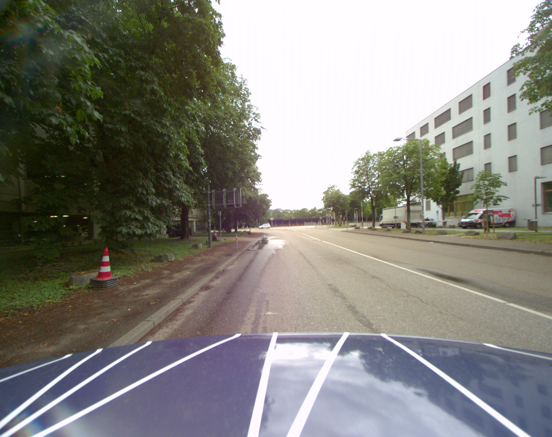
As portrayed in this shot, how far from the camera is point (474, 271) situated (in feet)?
21.1

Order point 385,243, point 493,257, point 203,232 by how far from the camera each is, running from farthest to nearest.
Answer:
1. point 203,232
2. point 385,243
3. point 493,257

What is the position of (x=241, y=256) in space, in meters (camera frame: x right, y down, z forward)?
(-1.91, 2.07, 11.41)

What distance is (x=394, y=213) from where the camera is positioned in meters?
33.8

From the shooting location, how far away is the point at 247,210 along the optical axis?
101ft

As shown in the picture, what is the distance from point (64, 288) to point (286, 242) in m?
15.4

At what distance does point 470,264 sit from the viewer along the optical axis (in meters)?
7.39

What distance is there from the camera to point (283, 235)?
31.4 m

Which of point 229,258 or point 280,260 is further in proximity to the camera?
point 229,258

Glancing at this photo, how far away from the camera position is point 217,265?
8551mm

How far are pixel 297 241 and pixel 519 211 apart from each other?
2801 cm

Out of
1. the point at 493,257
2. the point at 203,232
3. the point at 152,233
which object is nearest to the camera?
the point at 152,233

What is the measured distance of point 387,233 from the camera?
21.9 meters

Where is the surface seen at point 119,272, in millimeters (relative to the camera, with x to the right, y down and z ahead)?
(-5191, 1790, 6900)

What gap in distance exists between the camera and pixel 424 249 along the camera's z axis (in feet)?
36.8

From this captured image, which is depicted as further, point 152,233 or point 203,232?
point 203,232

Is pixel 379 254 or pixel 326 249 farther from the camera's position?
pixel 326 249

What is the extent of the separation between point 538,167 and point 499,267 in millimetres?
28574

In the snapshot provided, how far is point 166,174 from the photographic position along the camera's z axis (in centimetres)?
868

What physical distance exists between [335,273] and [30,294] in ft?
25.8

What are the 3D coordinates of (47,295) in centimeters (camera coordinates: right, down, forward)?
(-511, 172, 464)

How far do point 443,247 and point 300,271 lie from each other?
9.75 m

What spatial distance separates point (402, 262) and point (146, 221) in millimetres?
9588
